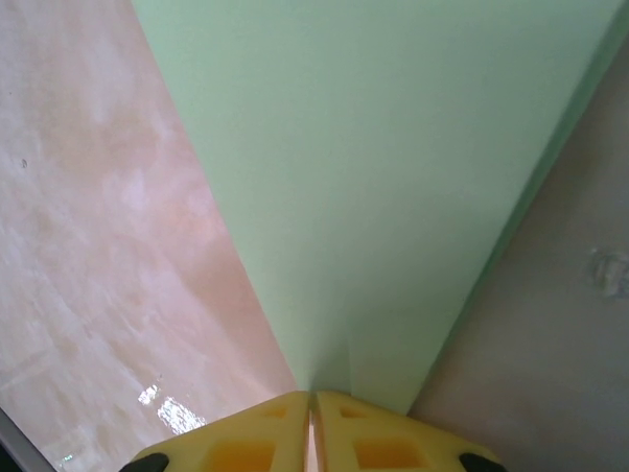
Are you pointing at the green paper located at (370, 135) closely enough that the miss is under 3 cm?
no
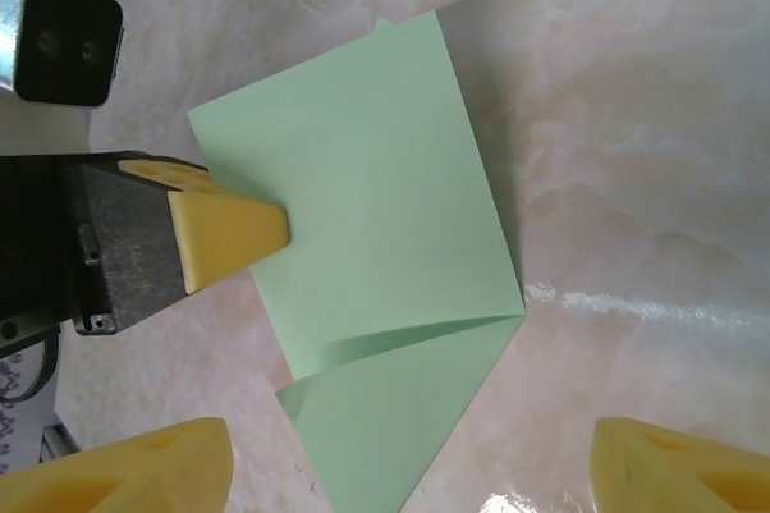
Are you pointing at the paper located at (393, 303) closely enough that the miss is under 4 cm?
yes
